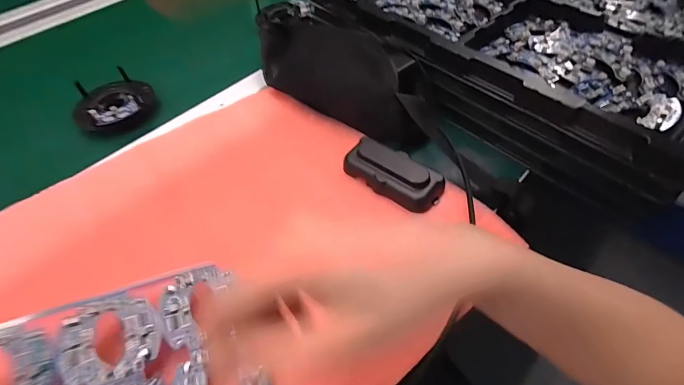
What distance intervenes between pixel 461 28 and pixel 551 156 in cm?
20.6

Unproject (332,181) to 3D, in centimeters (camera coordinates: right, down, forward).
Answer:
(-1.1, -1.2, 40.8)

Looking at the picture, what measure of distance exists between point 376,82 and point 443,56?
0.086 meters

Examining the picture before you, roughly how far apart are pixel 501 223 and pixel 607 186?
0.361 ft

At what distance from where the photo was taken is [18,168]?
107.9 centimetres

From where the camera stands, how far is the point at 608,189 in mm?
357

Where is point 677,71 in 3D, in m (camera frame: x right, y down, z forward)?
(0.365, -0.132, 0.392)

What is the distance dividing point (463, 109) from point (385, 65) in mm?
110

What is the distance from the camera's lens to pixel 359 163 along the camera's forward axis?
0.385 meters

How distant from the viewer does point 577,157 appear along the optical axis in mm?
363

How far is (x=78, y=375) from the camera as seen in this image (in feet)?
0.831

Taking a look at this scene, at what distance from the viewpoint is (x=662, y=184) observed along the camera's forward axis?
12.46 inches

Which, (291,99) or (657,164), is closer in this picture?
(657,164)

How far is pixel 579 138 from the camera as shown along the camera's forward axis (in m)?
0.352

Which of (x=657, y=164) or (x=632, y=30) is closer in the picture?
(x=657, y=164)

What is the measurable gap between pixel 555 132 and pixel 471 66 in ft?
0.372

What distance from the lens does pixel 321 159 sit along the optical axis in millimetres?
427

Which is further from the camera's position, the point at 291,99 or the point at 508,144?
the point at 291,99

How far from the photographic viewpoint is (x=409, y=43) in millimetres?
439

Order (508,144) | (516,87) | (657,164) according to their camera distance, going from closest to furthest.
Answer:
1. (657,164)
2. (516,87)
3. (508,144)

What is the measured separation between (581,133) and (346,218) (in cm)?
24.4

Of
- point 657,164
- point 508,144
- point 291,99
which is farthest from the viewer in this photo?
point 291,99

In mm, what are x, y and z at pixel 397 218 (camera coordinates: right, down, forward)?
(56, 26, 358)
